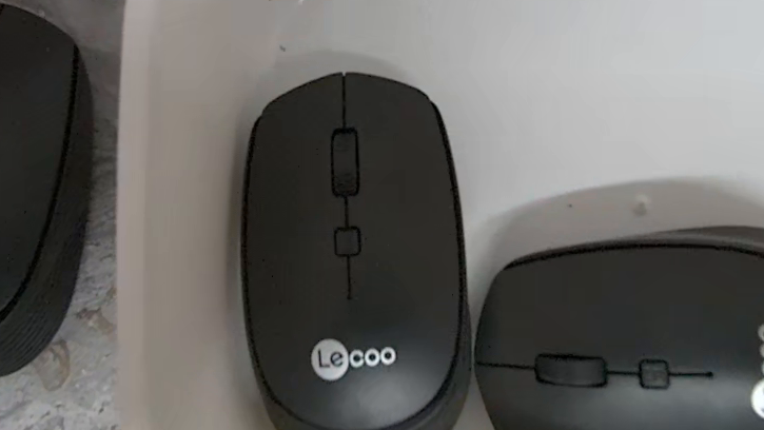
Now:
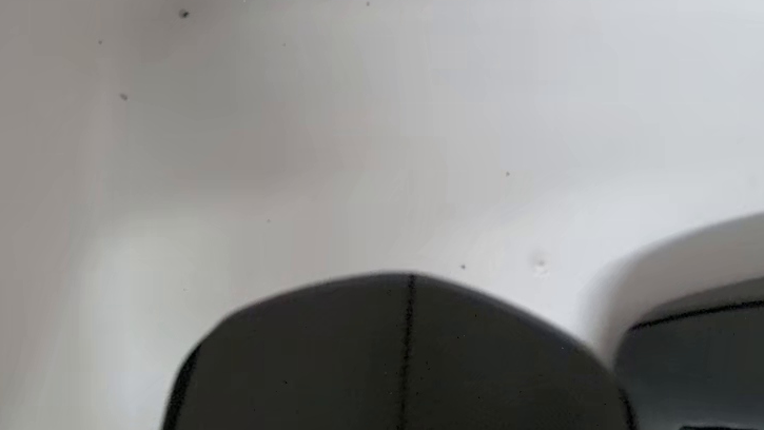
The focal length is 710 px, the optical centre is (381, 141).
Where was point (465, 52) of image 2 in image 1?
[574, 18]
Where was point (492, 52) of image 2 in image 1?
[598, 19]
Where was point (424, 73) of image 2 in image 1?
[538, 35]
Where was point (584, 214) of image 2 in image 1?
[679, 164]
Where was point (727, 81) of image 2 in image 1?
out of view
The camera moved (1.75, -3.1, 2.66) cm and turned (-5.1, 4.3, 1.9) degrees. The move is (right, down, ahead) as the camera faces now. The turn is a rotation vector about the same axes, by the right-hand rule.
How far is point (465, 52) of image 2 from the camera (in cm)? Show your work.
Match in image 1: (574, 18)
Lens distortion: small
Corrected for the turn = (574, 18) rotated by (5.1, -4.3, -1.9) degrees = (516, -51)
Shift in y = -51 − 52 = -103 px
Pixels from centre = -51 − 141 = -192 px
Depth = (focal length × move down − pixels from centre × move ahead) ÷ shift = (710 × (-3.1) − (-192) × 2.66) ÷ (-103) = (-2201 − (-510.72)) ÷ (-103) = -1690.28 ÷ (-103) = 16.4 cm
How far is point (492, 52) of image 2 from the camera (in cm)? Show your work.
Match in image 1: (598, 19)
Lens distortion: small
Corrected for the turn = (598, 19) rotated by (5.1, -4.3, -1.9) degrees = (539, -50)
Shift in y = -50 − 52 = -102 px
Pixels from centre = -50 − 141 = -191 px
Depth = (focal length × move down − pixels from centre × move ahead) ÷ shift = (710 × (-3.1) − (-191) × 2.66) ÷ (-102) = (-2201 − (-508.06)) ÷ (-102) = -1692.94 ÷ (-102) = 16.6 cm
